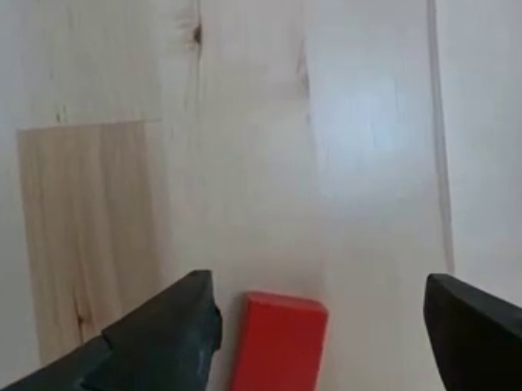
[request] Shift the hand to face the red block at 278,356: how much over and up or down?
[reply] The in-plane displacement between the gripper axis and the red block at 278,356 amounts to 11 millimeters left and 35 millimeters down.
